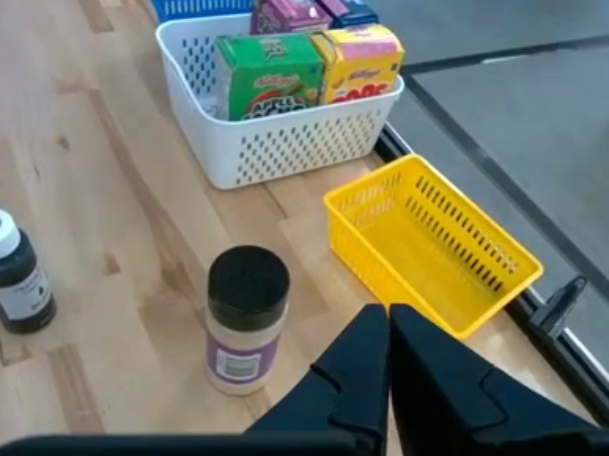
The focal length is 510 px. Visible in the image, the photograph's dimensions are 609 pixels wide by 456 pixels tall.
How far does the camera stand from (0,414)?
0.32 m

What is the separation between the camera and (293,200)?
47.3 cm

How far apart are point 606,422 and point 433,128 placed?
5.492 ft

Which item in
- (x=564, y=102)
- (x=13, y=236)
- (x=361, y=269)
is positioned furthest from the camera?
(x=564, y=102)

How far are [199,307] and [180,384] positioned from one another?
6.1cm

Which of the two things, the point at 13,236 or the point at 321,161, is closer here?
the point at 13,236

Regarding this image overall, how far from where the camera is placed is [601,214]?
175.8 centimetres

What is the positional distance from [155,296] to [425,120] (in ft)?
5.69

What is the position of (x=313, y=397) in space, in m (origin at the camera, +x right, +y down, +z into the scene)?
(0.001, 0.022, 0.066)

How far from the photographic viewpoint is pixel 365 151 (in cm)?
50.8

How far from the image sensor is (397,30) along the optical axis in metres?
2.36

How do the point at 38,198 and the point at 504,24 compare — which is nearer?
the point at 38,198

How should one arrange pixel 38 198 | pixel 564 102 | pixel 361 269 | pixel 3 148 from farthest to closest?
pixel 564 102 → pixel 3 148 → pixel 38 198 → pixel 361 269

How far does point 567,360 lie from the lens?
1.254 feet

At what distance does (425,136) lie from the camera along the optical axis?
1892mm

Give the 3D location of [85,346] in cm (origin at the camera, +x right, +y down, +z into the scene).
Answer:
(-14.8, 8.1, 35.8)

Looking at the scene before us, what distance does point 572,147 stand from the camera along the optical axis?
78.26 inches

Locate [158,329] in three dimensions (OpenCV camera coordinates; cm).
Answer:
(-10.4, 7.3, 37.3)

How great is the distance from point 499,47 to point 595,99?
1.664 feet

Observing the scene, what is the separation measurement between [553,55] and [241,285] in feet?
8.72

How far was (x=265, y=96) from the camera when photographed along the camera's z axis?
0.40 metres

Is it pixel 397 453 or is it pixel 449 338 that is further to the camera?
pixel 397 453

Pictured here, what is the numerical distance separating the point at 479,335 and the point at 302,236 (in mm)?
169
